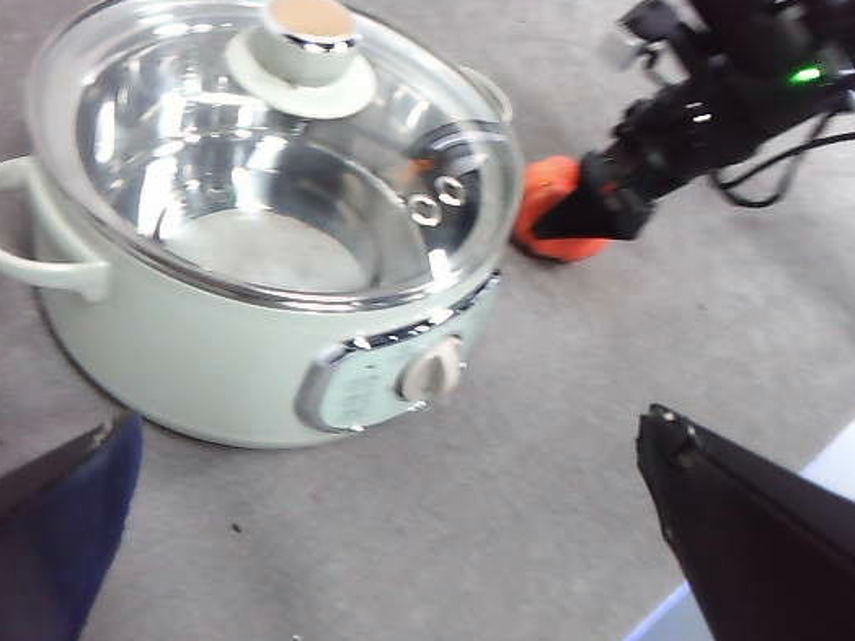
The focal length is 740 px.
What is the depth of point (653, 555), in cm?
42.2
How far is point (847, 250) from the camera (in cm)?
67.9
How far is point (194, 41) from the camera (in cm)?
42.0
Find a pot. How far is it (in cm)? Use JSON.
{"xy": [271, 188], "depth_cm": 49.4}
